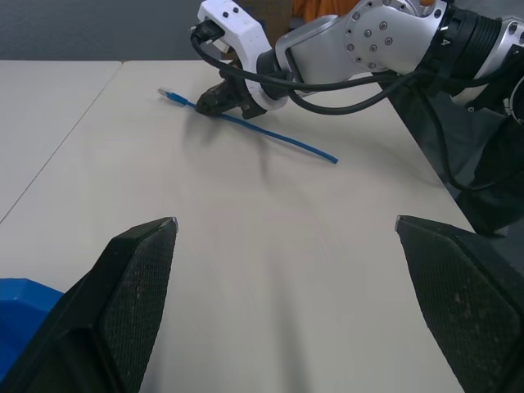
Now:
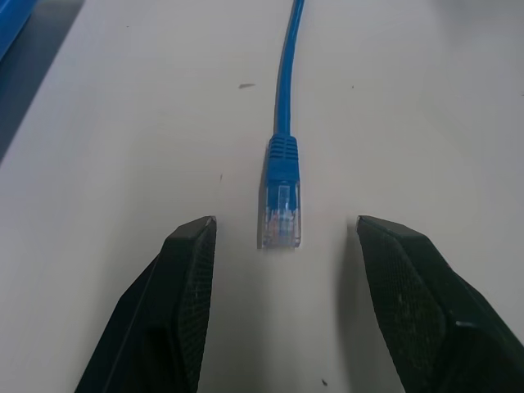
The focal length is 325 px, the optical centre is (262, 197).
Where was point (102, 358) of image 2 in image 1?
on the gripper
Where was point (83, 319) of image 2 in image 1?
out of view
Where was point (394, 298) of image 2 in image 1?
on the gripper
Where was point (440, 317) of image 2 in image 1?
on the gripper
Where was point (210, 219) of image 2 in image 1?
on the gripper
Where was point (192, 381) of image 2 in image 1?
on the gripper
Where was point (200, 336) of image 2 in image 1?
on the gripper
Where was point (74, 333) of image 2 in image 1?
out of view
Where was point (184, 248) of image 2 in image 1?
on the gripper
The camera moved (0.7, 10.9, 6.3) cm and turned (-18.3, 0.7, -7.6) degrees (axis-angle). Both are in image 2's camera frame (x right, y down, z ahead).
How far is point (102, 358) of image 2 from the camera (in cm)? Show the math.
In image 1: it moves with the camera, so can't triangulate
Estimated depth ≈ 5.8 cm
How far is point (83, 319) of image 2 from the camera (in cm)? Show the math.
In image 1: out of view, so can't triangulate
Estimated depth ≈ 9.2 cm
